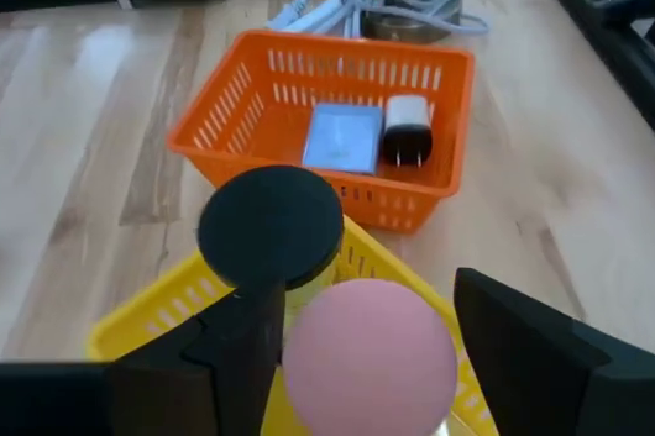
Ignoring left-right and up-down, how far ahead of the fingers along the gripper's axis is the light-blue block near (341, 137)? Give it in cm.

14.9 centimetres

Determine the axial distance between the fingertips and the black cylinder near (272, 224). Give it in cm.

2.1 centimetres

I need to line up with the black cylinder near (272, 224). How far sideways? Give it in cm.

3.0 centimetres to the left

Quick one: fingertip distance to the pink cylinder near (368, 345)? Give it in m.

0.036 metres

